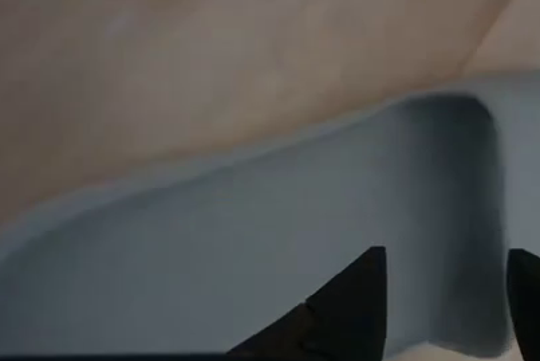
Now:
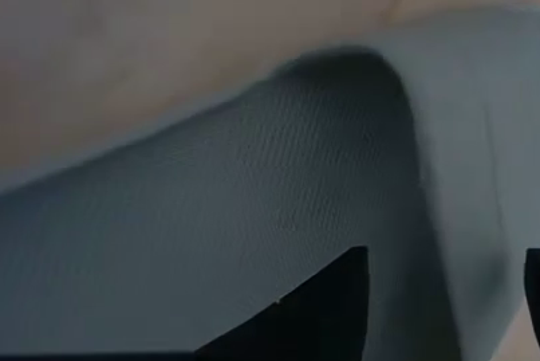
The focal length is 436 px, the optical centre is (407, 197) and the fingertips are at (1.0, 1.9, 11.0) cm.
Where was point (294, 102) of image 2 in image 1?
[405, 128]
